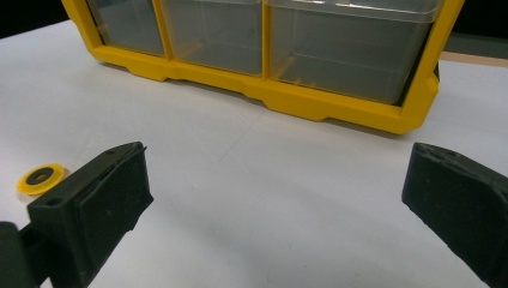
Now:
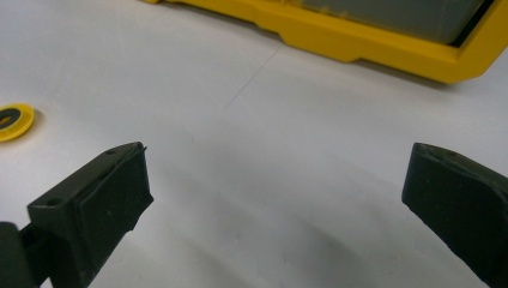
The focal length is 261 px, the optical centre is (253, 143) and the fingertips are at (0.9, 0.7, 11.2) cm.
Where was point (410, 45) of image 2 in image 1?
[364, 106]
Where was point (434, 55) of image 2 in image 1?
[383, 113]
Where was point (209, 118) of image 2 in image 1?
[205, 169]
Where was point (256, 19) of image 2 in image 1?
[244, 91]
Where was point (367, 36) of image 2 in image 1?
[330, 100]
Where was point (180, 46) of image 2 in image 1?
[182, 114]
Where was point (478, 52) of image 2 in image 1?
[413, 109]
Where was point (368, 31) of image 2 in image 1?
[331, 97]
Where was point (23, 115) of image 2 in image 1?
[55, 173]
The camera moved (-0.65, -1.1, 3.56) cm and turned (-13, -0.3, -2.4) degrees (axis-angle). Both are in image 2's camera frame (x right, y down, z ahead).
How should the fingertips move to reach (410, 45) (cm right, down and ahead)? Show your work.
Same point in image 1: (364, 106)
Lens distortion: small
Corrected for the turn = (364, 106) rotated by (13, 0.3, 2.4) degrees = (375, 47)
Disparity in x = 375 - 410 = -35 px
Pixels from centre = 375 - 253 = 122 px
Depth = (focal length * move right - pixels from centre * move ahead) / disparity = (261 * (-0.65) - 122 * 3.56) / (-35) = (-169.65 - 434.32) / (-35) = -603.97 / (-35) = 17.3 cm
Right of the camera = (x - centre x) * depth / focal length = (410 - 253) * 17.3 / 261 = 10.4 cm
Down from the camera = (y - centre y) * depth / focal length = (45 - 143) * 17.3 / 261 = -6.5 cm
Offset = (right, down, depth) - fingertips = (10.4, -6.5, 17.3) - (0.9, 0.7, 11.2) = (9.5, -7.2, 6.1) cm
Would closing now pinch that exact spot? no
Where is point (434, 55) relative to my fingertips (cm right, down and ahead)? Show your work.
Same point in image 1: (383, 113)
Lens distortion: small
Corrected for the turn = (383, 113) rotated by (13, 0.3, 2.4) degrees = (394, 56)
Disparity in x = 394 - 434 = -40 px
Pixels from centre = 394 - 253 = 141 px
Depth = (focal length * move right - pixels from centre * move ahead) / disparity = (261 * (-0.65) - 141 * 3.56) / (-40) = (-169.65 - 501.96) / (-40) = -671.61 / (-40) = 16.8 cm
Right of the camera: about 11.8 cm
Down from the camera: about -5.7 cm
Offset = (right, down, depth) - fingertips = (11.8, -5.7, 16.8) - (0.9, 0.7, 11.2) = (10.9, -6.4, 5.6) cm
Would closing now pinch that exact spot? no
